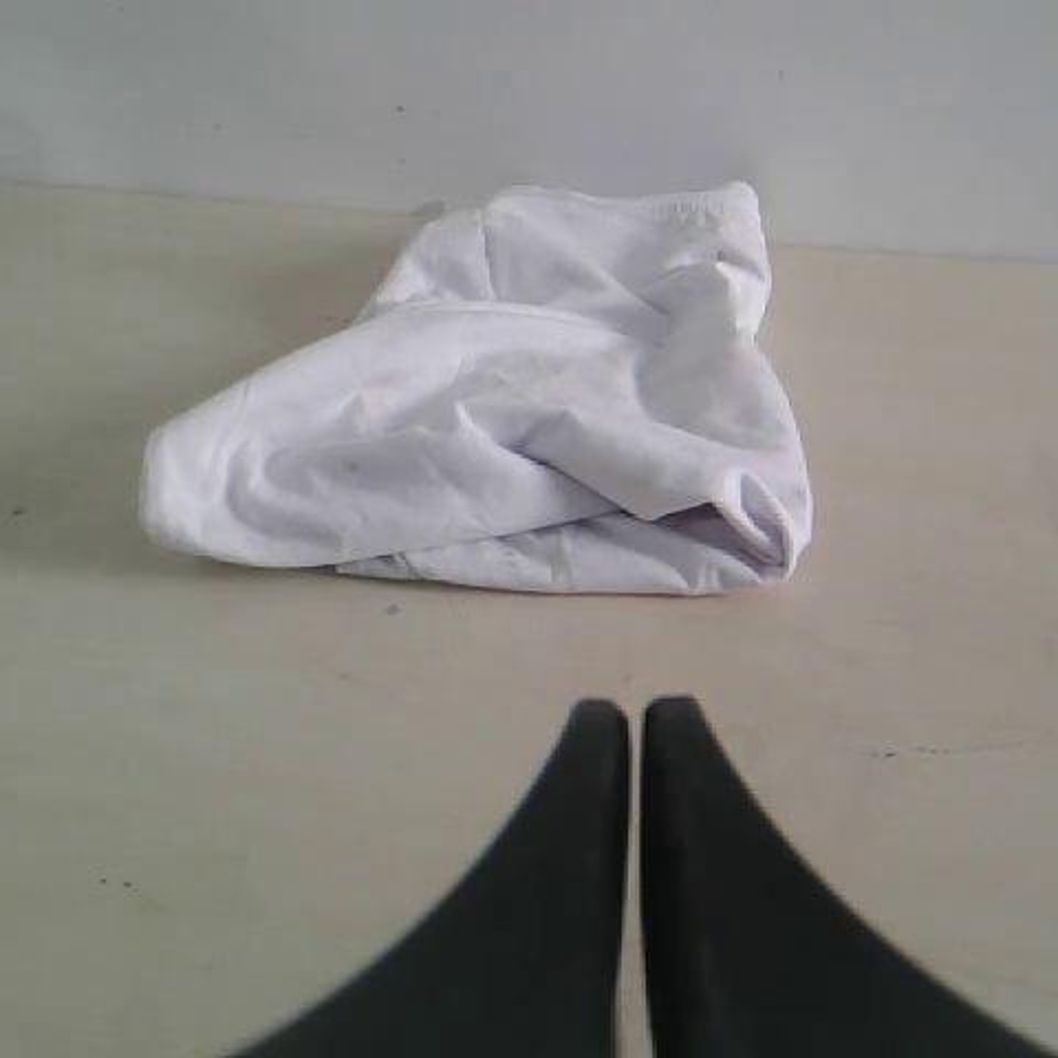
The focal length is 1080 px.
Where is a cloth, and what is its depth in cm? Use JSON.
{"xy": [552, 408], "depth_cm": 41.4}
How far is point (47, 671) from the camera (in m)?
0.369
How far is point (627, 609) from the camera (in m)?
0.396
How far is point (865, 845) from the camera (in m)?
0.317
